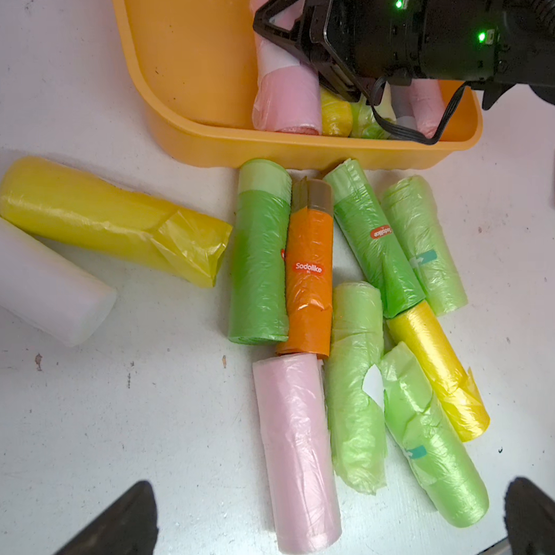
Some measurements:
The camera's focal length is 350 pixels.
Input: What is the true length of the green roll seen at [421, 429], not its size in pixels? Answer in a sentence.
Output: The longest measurement of the green roll seen at [421, 429] is around 0.157 metres.
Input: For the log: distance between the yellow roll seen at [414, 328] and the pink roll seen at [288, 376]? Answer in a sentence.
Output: The 3D distance between the yellow roll seen at [414, 328] and the pink roll seen at [288, 376] comes to 0.134 metres.
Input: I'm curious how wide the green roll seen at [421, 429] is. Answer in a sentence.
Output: The real width of the green roll seen at [421, 429] is roughly 0.046 metres.
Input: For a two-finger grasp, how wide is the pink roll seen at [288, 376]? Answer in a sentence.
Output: The real width of the pink roll seen at [288, 376] is roughly 0.047 metres.
